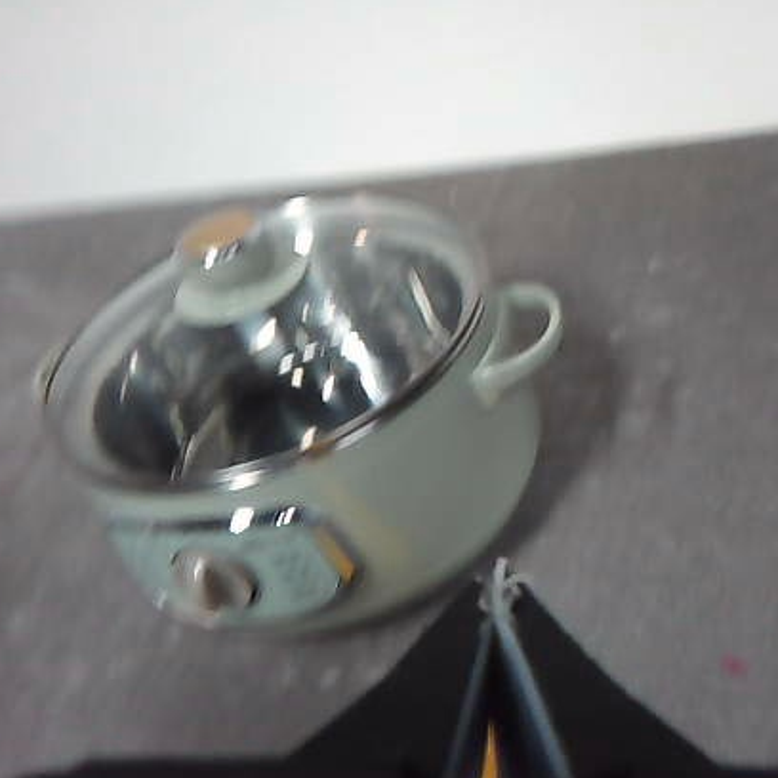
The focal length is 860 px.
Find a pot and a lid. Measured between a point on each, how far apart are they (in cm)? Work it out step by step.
Pot: pixel (294, 420), depth ≈ 54.6 cm
Lid: pixel (338, 340), depth ≈ 52.2 cm
Gap across the image ≈ 5.8 cm
Depth gap = 54.6 - 52.2 = 2.4 cm
Total distance = sqrt(gap across the image^2 + depth gap^2) = sqrt(5.8^2 + 2.4^2) = 6.3 cm
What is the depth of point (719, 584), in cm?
42.9
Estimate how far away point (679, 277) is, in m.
0.615
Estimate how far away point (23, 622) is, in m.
0.525
